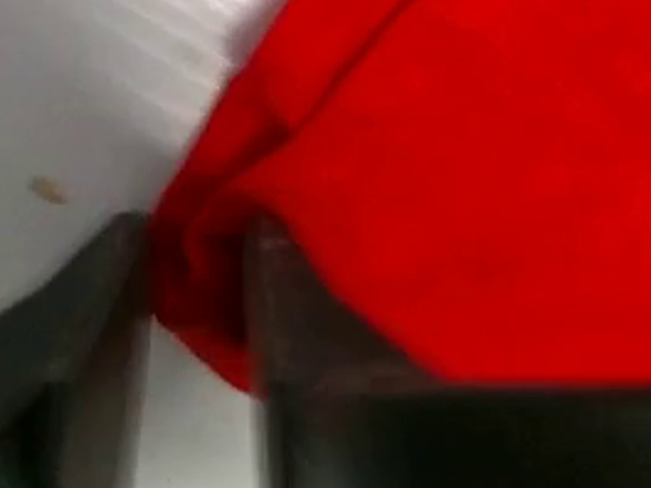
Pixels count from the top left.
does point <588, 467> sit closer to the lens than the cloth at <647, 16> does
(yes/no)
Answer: yes
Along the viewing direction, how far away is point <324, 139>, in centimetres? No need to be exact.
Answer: approx. 14 centimetres
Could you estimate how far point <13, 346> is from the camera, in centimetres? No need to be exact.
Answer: approx. 10 centimetres
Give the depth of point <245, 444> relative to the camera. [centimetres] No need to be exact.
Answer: approx. 17 centimetres
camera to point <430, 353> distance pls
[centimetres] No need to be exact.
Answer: approx. 9 centimetres
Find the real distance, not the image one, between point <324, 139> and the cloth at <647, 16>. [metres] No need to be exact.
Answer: approx. 0.05 metres
